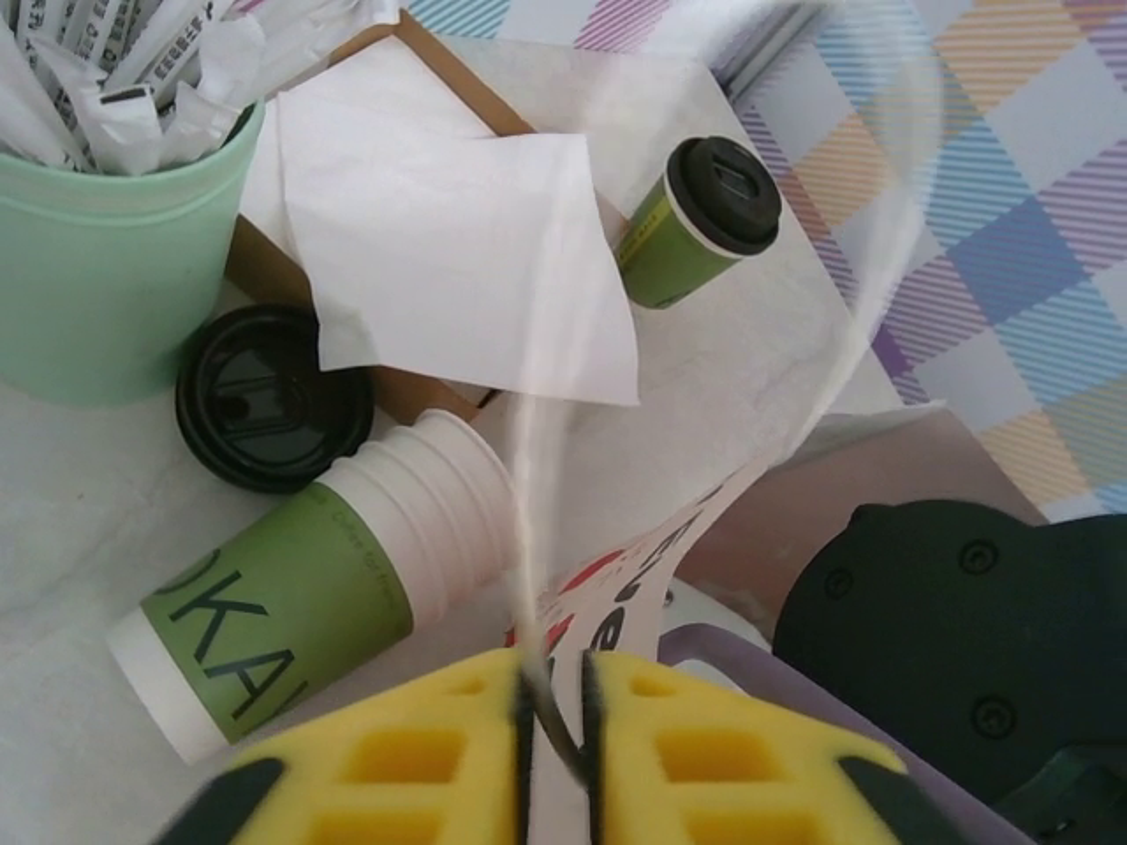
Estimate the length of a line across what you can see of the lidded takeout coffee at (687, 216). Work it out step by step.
Physical size ≈ 7.5 cm
Opposite edges: (664, 175), (721, 273)
Apparent size = √((721 - 664)² + (273 - 175)²) = 113 px
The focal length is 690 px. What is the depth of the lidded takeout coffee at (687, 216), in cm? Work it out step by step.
Distance = focal length × physical size / apparent size = 690 × 7.5 / 113 = 45.8 cm
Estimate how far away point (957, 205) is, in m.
0.668
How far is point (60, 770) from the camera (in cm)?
26.1
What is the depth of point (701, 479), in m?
0.493
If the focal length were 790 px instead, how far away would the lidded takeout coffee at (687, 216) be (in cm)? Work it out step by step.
Distance = focal length × physical size / apparent size = 790 × 7.5 / 113 = 52.4 cm
